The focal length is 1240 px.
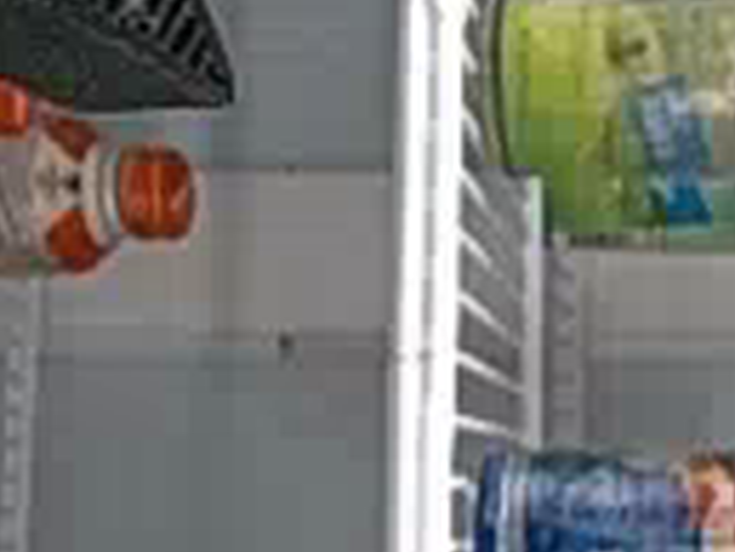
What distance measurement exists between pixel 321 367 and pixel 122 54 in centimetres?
49.8

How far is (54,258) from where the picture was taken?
0.534 meters

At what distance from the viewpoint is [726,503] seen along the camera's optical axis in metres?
0.314

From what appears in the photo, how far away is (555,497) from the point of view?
12.87 inches

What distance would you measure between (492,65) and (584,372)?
27.9cm

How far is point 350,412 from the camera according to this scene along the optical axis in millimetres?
654

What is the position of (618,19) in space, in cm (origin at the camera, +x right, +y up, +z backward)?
(7.2, 7.3, -35.4)

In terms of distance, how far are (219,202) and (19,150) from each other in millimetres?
170

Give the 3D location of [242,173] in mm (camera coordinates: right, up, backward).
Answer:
(-60, 52, -685)

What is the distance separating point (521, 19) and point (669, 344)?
0.294m

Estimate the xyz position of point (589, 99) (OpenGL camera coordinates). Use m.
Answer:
(0.064, 0.050, -0.353)

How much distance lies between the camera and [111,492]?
0.673 meters

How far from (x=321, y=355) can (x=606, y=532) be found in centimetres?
35.3

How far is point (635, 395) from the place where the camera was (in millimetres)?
616

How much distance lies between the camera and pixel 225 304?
0.672 meters

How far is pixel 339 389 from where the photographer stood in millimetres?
658

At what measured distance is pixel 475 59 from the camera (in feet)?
1.261
